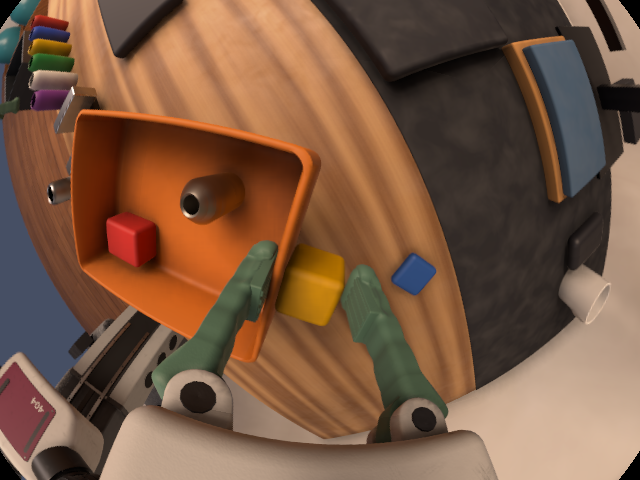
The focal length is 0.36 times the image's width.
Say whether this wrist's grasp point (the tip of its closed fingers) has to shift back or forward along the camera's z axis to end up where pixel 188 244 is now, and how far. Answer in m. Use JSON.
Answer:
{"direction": "forward", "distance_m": 0.038}

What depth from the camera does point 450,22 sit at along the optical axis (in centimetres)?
13.0

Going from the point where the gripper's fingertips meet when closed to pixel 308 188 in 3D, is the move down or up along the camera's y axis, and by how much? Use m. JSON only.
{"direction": "up", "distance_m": 0.045}

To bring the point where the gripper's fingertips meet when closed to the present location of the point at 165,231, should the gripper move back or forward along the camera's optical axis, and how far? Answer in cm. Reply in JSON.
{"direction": "forward", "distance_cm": 3.6}

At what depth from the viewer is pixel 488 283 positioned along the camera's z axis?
0.884 ft

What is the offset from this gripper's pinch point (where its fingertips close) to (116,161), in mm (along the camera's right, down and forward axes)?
(-183, -93, 11)

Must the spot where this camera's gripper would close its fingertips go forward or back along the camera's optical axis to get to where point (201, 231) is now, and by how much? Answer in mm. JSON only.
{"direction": "forward", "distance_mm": 33}

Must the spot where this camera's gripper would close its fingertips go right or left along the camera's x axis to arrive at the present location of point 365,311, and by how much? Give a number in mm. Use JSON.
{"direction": "right", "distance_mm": 26}

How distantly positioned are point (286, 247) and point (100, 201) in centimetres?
19.2

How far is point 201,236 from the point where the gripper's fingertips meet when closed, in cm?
10.0

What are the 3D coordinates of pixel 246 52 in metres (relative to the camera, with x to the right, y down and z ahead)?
(-0.077, -0.197, 0.178)

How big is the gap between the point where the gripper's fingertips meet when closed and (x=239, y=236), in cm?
6.9

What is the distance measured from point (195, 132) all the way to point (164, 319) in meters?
0.140

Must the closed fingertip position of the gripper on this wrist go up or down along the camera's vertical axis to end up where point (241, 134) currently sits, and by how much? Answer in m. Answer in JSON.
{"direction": "up", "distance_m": 0.067}

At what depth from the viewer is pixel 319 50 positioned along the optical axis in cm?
17.8

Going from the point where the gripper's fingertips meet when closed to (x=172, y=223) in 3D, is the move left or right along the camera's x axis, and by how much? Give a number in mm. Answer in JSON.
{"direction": "left", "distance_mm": 120}

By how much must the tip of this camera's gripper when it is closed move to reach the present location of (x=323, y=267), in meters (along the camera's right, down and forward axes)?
(0.007, -0.004, 0.009)

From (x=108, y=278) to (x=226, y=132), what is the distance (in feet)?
0.561

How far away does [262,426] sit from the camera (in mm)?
604

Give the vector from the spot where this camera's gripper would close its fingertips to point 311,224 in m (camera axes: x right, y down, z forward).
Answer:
(-0.005, -0.038, 0.114)
